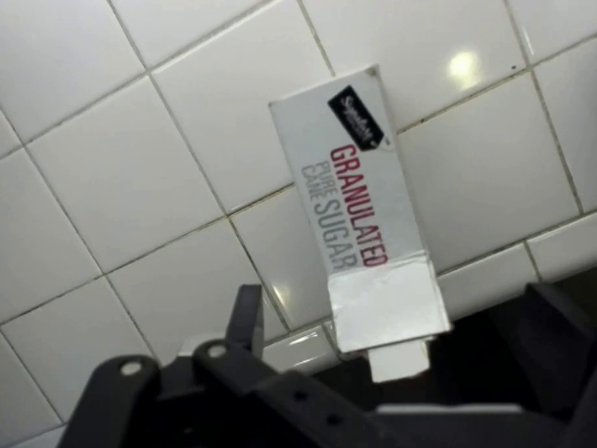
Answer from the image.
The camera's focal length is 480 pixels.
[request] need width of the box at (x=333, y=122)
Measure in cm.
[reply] 3.6cm
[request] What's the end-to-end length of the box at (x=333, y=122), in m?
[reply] 0.101m
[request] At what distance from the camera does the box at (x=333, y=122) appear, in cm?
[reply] 16.3cm
